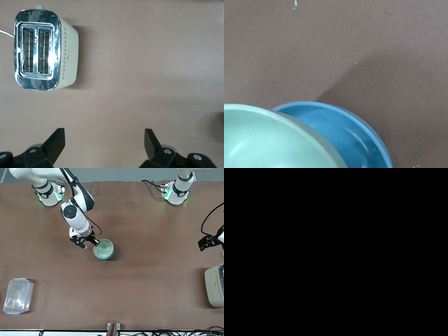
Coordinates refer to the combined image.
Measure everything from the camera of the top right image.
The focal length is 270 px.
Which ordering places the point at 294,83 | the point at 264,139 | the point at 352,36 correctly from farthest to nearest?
1. the point at 294,83
2. the point at 352,36
3. the point at 264,139

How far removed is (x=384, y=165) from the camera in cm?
20.5

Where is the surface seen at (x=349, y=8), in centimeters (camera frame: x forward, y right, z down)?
(23.4, 1.2, -6.3)

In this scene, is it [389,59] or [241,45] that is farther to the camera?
[241,45]

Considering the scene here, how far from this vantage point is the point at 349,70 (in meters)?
0.238

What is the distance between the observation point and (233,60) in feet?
0.907

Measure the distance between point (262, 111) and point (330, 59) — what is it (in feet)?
0.373

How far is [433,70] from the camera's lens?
0.700ft

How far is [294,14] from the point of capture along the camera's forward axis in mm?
252

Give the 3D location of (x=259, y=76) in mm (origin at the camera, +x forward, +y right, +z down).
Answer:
(268, -70, -6)

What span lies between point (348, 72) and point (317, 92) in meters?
0.034

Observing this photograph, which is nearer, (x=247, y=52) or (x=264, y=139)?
(x=264, y=139)

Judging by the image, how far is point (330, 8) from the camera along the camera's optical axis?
24.0 cm

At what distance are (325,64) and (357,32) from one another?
3.9 centimetres

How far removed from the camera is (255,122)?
0.556 ft

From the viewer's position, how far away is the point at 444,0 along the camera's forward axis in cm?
20.7

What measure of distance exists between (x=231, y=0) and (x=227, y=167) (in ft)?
0.523

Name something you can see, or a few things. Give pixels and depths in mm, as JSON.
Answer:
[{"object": "blue bowl", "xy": [362, 155], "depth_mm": 216}]
